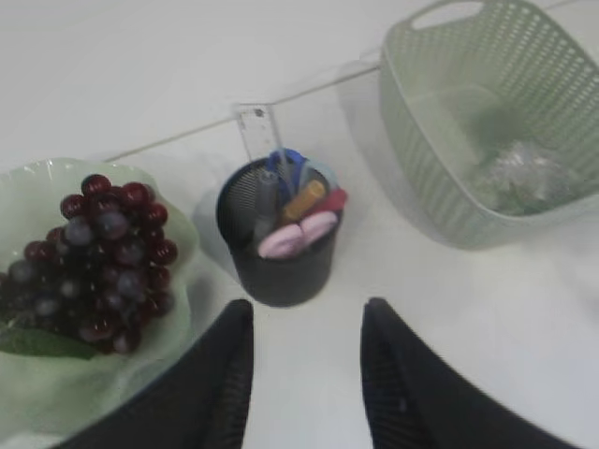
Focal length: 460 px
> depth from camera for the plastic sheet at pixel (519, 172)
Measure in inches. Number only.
15.3
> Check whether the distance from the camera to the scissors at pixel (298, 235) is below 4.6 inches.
no
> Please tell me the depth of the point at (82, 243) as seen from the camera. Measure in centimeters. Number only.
29.5
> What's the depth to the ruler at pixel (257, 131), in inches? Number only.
18.0
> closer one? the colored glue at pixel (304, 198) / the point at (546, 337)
colored glue at pixel (304, 198)
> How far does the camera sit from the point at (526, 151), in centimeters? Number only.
39.5
